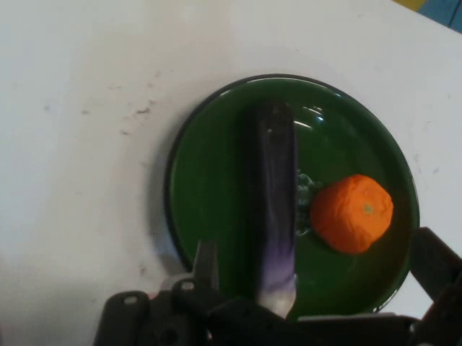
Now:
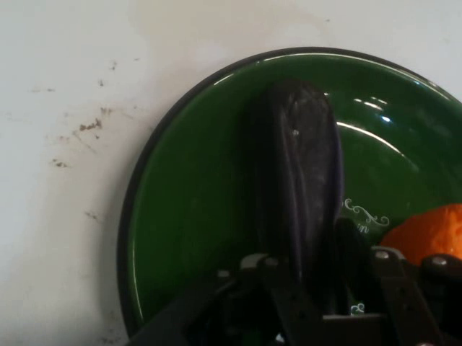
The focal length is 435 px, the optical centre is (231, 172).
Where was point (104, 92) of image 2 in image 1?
[151, 91]
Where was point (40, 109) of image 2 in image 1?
[114, 99]
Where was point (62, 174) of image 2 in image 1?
[127, 139]
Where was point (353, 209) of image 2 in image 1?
[300, 175]
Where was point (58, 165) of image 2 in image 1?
[124, 133]
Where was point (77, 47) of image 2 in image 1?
[135, 61]
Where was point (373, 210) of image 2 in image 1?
[313, 177]
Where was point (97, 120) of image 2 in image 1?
[147, 108]
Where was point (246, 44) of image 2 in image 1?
[241, 64]
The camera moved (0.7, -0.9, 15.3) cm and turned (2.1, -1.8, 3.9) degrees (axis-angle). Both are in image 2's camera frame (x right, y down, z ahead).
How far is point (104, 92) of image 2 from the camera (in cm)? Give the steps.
Same point in image 1: (151, 91)
Lens distortion: small
Corrected for the turn = (151, 91) rotated by (-2.1, 1.8, -3.9) degrees = (161, 113)
Disparity in x = 161 - 104 = 57 px
Pixels from centre = 161 - 231 = -70 px
Depth = (focal length * move right - pixels from centre * move ahead) / disparity = (435 * 0.7 - (-70) * 15.3) / 57 = (304.5 - (-1071)) / 57 = 1375.5 / 57 = 24.1 cm
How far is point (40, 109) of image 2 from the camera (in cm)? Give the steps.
Same point in image 1: (114, 99)
Lens distortion: small
Corrected for the turn = (114, 99) rotated by (-2.1, 1.8, -3.9) degrees = (125, 123)
Disparity in x = 125 - 40 = 85 px
Pixels from centre = 125 - 231 = -106 px
Depth = (focal length * move right - pixels from centre * move ahead) / disparity = (435 * 0.7 - (-106) * 15.3) / 85 = (304.5 - (-1621.8)) / 85 = 1926.3 / 85 = 22.7 cm
